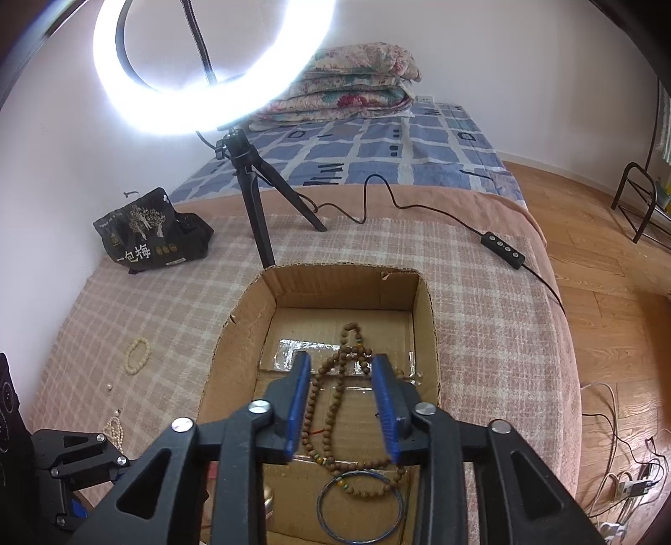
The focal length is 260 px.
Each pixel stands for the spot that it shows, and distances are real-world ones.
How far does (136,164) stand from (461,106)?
4.708 feet

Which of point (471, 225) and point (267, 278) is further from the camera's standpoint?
point (471, 225)

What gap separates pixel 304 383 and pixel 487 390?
198 millimetres

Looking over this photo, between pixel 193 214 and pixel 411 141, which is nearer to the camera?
pixel 193 214

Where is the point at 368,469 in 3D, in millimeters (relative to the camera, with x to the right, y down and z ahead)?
(25, 148, 176)

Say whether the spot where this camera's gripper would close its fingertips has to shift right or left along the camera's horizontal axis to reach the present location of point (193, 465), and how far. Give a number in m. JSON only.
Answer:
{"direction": "left", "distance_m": 0.043}

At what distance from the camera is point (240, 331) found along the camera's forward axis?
23.6 cm

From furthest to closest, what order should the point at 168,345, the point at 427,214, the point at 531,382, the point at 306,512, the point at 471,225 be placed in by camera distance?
the point at 427,214, the point at 471,225, the point at 168,345, the point at 531,382, the point at 306,512

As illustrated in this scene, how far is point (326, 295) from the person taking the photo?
27.3cm

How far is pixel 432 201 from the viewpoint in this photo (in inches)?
15.62

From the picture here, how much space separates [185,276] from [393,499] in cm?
41.7

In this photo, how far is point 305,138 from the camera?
747 mm

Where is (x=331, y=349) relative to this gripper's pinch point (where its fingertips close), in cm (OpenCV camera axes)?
(-0.7, 2.1, 12.5)

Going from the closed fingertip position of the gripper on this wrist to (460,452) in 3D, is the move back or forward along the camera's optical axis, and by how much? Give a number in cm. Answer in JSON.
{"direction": "back", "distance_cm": 7.5}

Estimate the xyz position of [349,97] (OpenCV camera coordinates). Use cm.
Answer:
(4.5, -74.1, 78.7)

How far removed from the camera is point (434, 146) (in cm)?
60.2

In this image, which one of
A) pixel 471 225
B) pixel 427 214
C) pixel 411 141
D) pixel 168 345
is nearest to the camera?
pixel 168 345

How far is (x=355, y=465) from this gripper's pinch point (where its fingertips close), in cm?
12.2

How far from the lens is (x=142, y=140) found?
0.532 meters

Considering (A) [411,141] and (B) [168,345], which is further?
(A) [411,141]

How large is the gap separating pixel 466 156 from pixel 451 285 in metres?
0.483

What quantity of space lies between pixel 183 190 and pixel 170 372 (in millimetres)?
662

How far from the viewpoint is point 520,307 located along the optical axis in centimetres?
24.9

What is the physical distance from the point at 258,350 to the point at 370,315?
0.125 meters

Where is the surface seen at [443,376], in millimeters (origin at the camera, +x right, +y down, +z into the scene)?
(102, 81, 222)

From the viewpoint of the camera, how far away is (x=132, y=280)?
0.405 meters

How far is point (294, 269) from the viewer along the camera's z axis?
0.835ft
